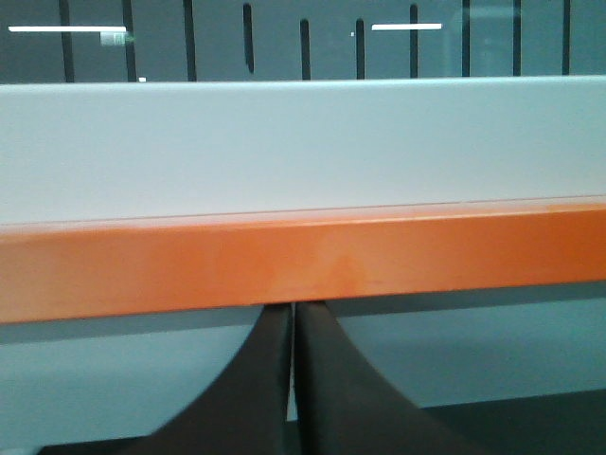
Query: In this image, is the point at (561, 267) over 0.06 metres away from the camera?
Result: Yes.
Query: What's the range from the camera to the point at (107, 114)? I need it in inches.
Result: 5.5
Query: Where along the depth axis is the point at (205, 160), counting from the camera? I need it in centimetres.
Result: 12.9
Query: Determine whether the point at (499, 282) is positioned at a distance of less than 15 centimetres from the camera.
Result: Yes.
